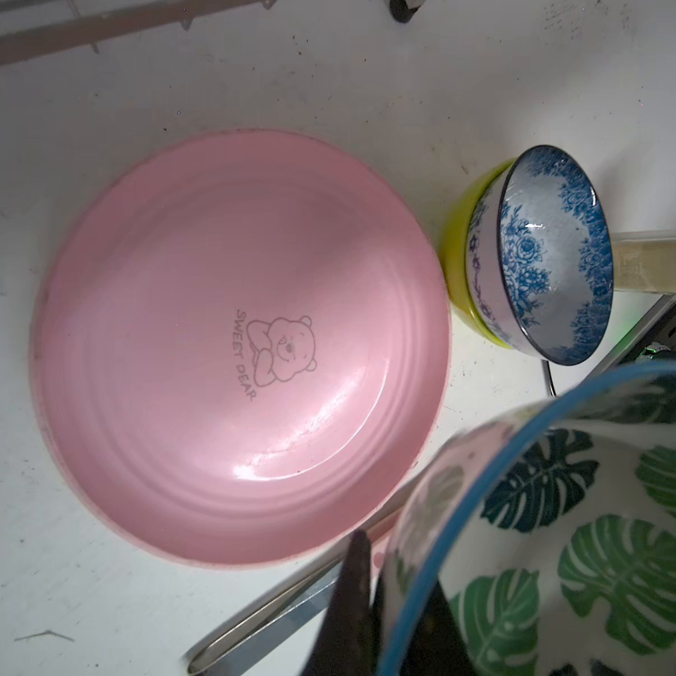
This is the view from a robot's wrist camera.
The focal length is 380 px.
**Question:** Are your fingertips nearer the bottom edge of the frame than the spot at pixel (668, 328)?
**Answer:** Yes.

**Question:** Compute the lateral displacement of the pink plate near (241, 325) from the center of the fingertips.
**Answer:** About 7 centimeters left, I think.

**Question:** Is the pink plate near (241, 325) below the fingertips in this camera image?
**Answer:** No.

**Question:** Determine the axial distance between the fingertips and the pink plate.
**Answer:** I'd say 12 centimeters.

